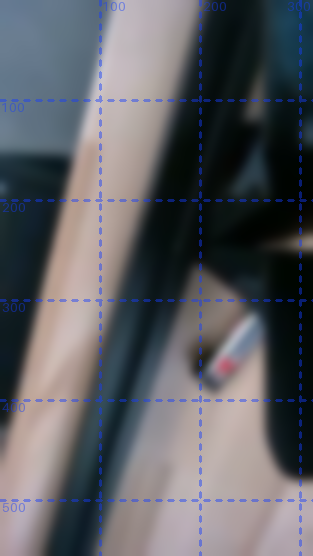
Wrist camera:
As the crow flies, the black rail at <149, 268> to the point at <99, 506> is 11.2 centimeters.
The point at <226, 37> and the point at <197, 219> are 5.6 centimeters apart.
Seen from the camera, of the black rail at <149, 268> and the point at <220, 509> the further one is the point at <220, 509>.
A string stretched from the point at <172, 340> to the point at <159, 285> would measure 2.9 centimeters.
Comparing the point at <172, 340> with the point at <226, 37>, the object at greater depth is the point at <172, 340>.
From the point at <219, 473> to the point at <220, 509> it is 2.4 centimeters.
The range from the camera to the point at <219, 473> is 14.2 centimeters.
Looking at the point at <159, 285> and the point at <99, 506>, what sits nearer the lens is the point at <159, 285>.
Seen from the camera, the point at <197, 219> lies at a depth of 9.8 centimeters.
